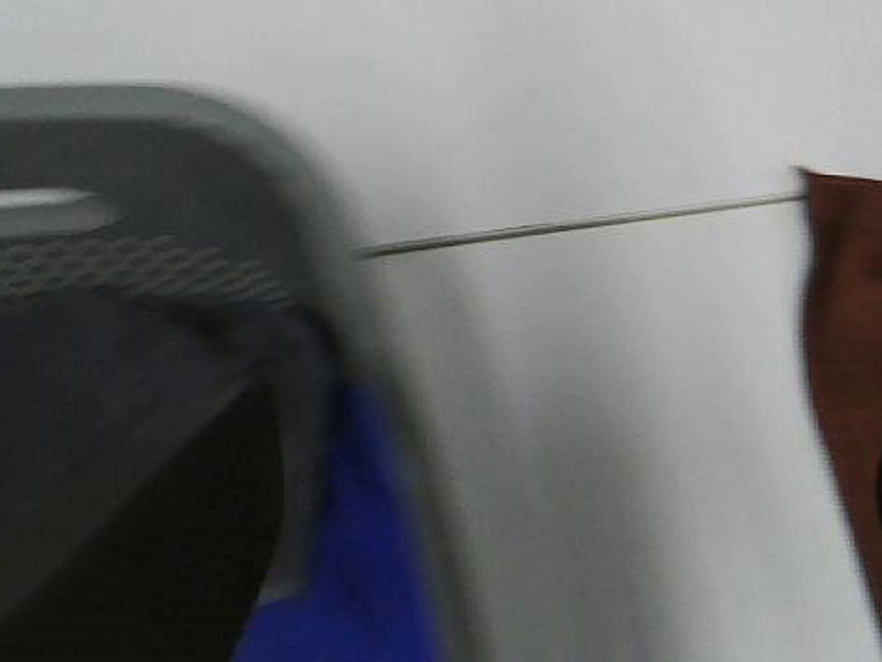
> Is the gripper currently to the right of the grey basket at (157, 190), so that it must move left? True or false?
true
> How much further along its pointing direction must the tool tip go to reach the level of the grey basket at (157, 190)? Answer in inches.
4.7
